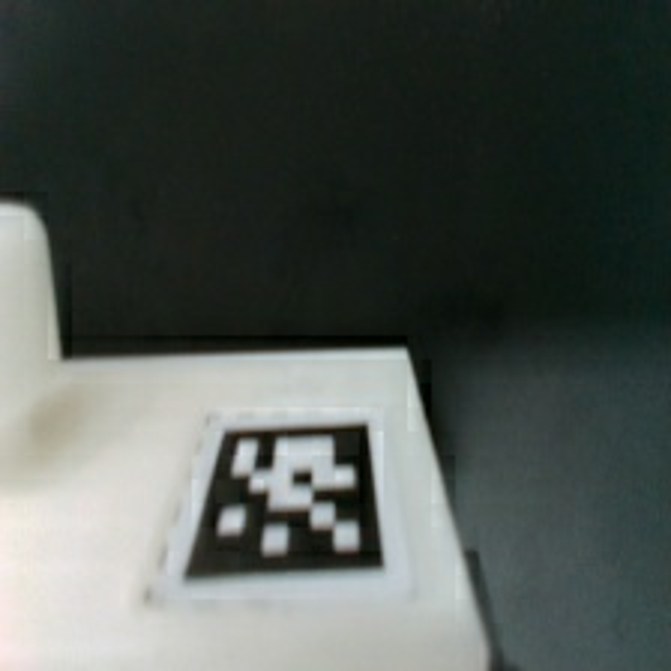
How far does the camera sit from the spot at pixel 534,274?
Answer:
It's 0.085 metres away.
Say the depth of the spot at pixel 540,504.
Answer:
Approximately 0.093 metres.
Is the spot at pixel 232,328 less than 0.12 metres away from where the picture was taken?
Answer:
Yes.
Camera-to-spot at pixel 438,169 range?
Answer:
I'd estimate 0.081 metres.
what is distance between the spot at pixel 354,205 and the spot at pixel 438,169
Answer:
About 0.015 metres.
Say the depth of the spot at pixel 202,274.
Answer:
I'd estimate 0.084 metres.
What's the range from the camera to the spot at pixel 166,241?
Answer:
0.083 metres, roughly.
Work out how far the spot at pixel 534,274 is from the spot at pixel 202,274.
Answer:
The distance is about 0.059 metres.
